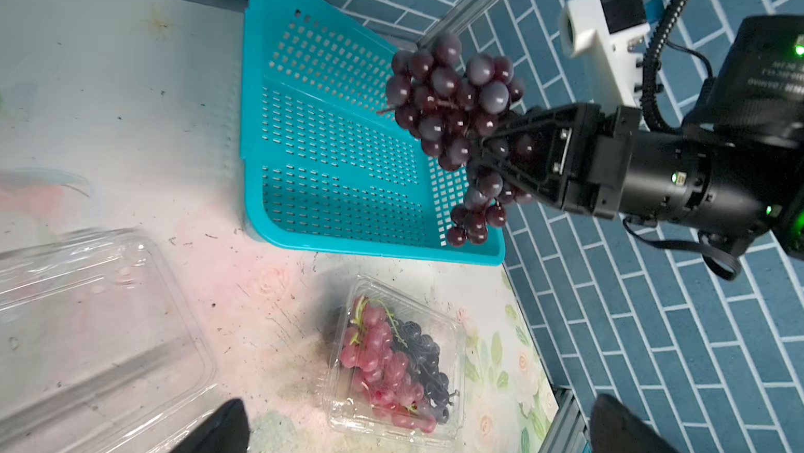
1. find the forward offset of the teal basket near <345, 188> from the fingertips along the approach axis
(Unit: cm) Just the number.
34.6
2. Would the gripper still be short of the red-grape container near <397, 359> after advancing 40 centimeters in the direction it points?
no
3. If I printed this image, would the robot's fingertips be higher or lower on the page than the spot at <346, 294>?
lower
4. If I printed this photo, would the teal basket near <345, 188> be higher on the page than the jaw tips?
yes
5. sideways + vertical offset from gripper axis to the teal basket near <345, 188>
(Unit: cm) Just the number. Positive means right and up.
[-9.6, -10.2]
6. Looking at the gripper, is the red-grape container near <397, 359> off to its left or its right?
left
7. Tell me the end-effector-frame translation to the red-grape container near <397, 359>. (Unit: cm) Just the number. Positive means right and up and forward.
[-2.3, -19.9, 18.1]
